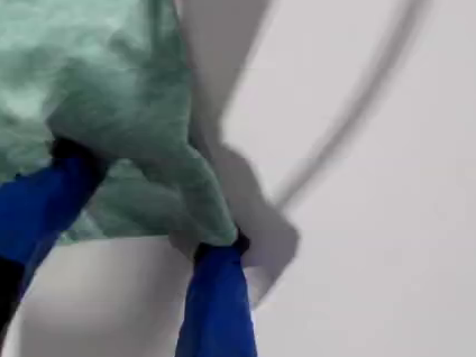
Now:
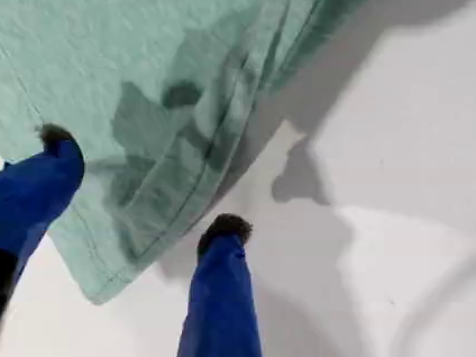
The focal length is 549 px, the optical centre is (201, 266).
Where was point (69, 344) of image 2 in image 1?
out of view
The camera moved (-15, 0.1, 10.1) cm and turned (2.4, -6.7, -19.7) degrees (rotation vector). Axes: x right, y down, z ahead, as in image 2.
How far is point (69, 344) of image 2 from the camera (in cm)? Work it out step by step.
In image 1: out of view, so can't triangulate
Estimated depth: about 22.5 cm
